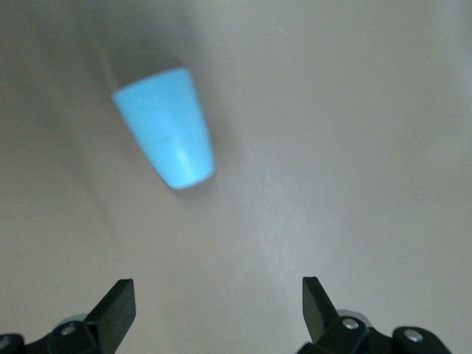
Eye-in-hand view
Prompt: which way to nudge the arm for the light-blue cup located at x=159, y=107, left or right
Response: left

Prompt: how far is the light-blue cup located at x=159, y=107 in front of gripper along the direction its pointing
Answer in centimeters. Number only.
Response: 11.3

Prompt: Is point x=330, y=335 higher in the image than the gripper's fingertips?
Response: no

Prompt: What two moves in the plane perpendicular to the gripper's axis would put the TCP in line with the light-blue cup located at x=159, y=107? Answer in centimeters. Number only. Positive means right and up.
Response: [-6.0, 11.3]

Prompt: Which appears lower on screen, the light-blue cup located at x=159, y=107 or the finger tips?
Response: the finger tips

